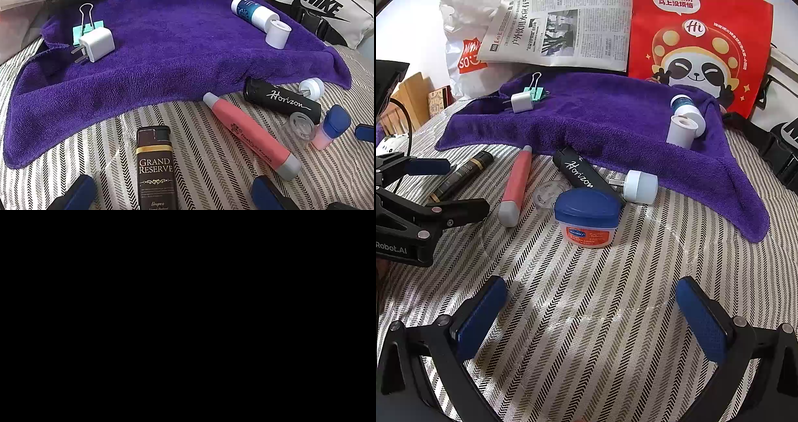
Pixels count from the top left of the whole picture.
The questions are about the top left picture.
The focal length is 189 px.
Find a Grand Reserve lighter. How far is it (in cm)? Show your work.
Location: (159, 188)
Edges: (137, 189), (176, 185)
Span in pixels = √((176 − 137)² + (189 − 185)²) = 39 px
True span ≈ 2.2 cm
Depth = focal length × true span ÷ span in pixels = 189 × 2.2 ÷ 39 = 10.7 cm
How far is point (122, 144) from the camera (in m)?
0.127
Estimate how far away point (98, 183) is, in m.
0.111
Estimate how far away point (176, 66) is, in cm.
12.2
